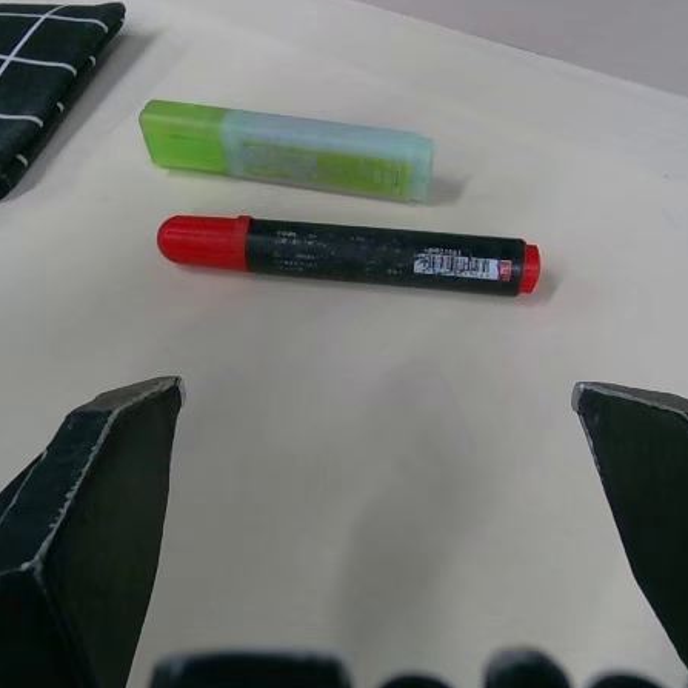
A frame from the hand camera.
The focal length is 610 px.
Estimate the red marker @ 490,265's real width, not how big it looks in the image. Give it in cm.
1.7 centimetres.
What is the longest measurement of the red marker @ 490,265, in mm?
127 millimetres.
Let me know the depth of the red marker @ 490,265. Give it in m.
0.196 metres.
